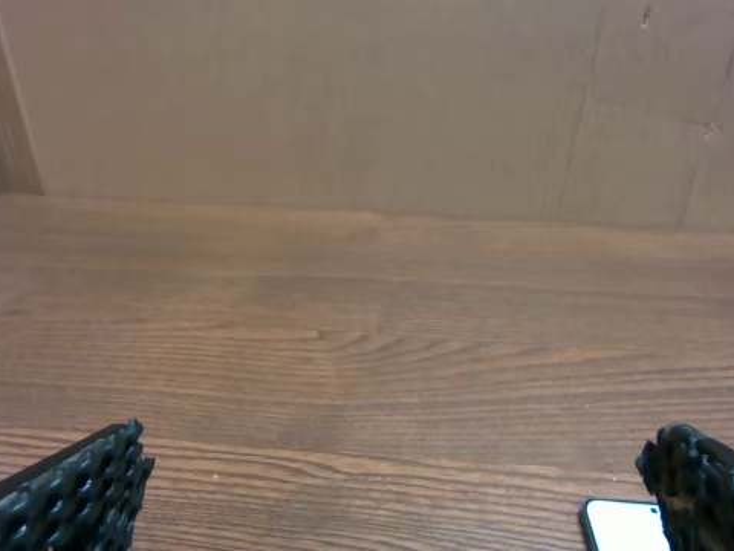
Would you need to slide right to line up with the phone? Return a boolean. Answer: true
